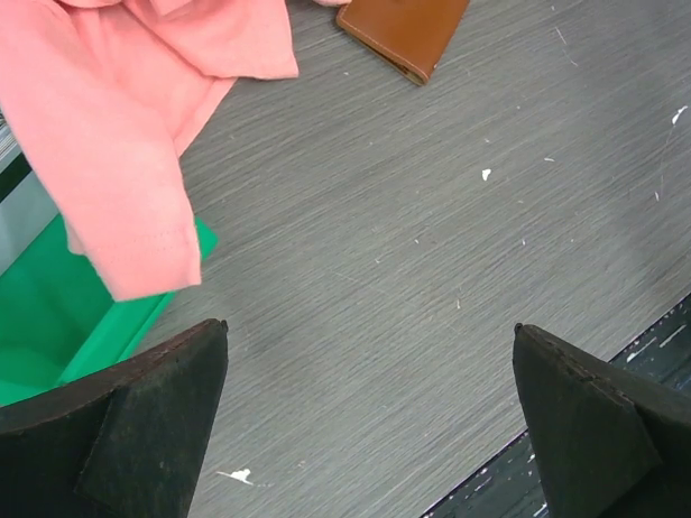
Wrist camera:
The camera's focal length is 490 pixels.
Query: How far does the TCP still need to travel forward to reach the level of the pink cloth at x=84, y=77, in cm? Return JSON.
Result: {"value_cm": 12.1}
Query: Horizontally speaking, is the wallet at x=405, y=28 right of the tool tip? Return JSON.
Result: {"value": true}
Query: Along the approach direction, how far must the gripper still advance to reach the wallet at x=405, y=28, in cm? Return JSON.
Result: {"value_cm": 28.0}
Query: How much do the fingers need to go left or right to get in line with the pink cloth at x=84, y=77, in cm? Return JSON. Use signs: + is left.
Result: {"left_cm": 12.8}
